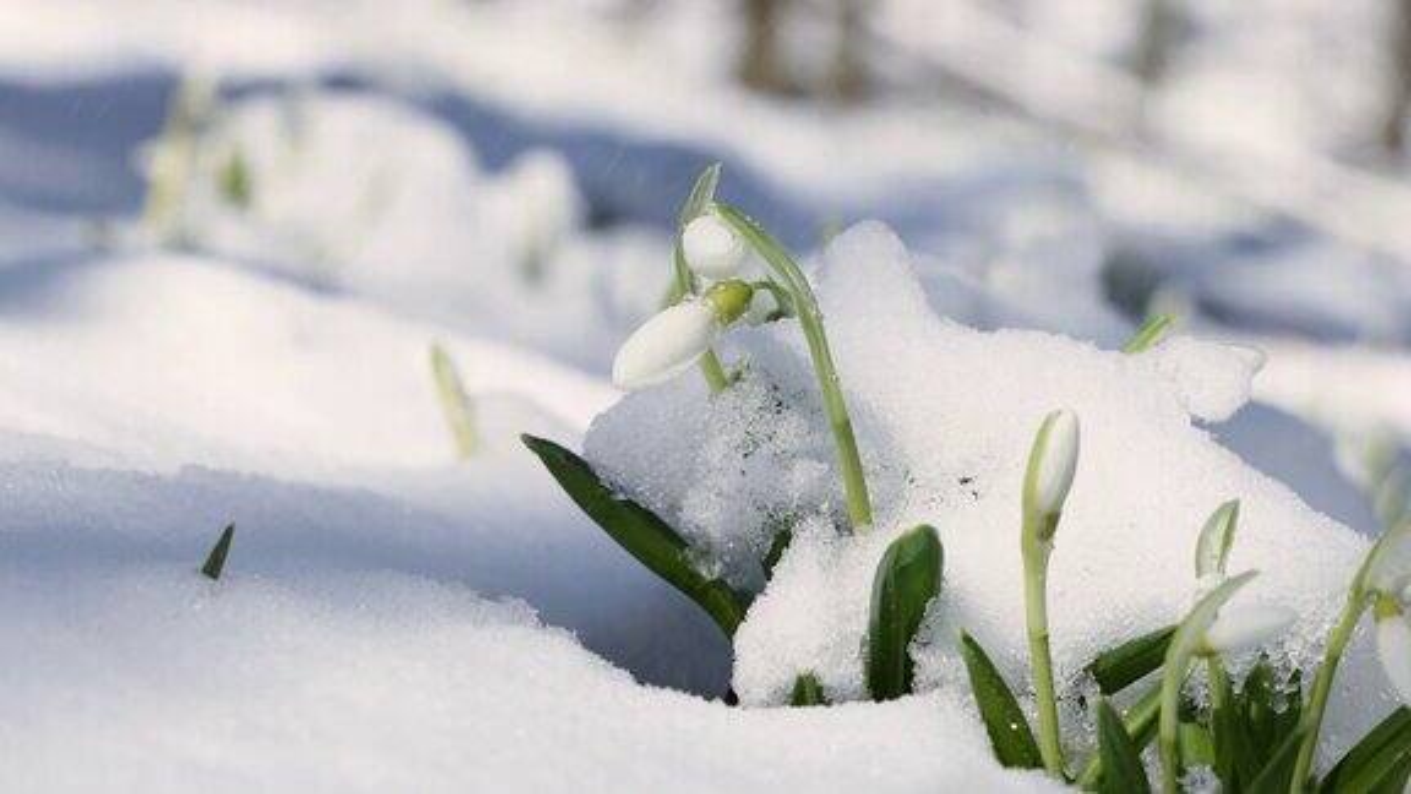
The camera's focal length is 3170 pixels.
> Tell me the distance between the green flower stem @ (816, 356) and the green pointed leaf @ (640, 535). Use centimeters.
Approx. 5.9 centimeters
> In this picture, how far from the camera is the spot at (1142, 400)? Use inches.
Approx. 23.5 inches
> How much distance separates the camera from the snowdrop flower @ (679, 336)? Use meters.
Approx. 0.535 meters
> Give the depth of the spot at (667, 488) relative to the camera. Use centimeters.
Approx. 60.7 centimeters
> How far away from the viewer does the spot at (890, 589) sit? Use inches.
Approx. 21.6 inches
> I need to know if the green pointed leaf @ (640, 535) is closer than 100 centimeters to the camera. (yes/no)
Yes
